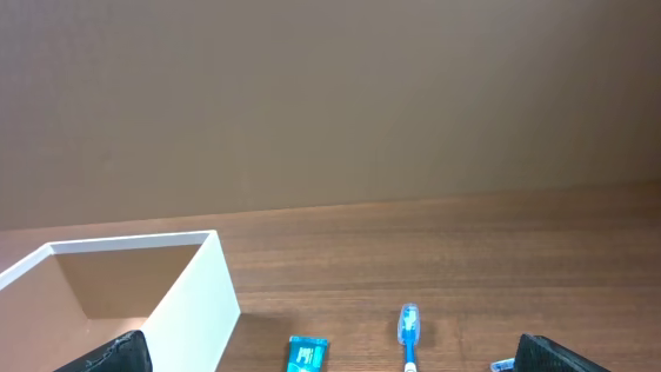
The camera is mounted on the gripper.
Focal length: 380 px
**right of the claw: the box @ column 93, row 289? Write 1 for yes and 0 for no.**
0

**With 59 cm more along my pointing direction, would I still be short of the box @ column 93, row 289? Write 1 for yes and 0 for no.**
0

**How far ahead, along the approach direction, is the blue toothbrush @ column 409, row 312 from the gripper fingers, in centimeters?**
20 cm

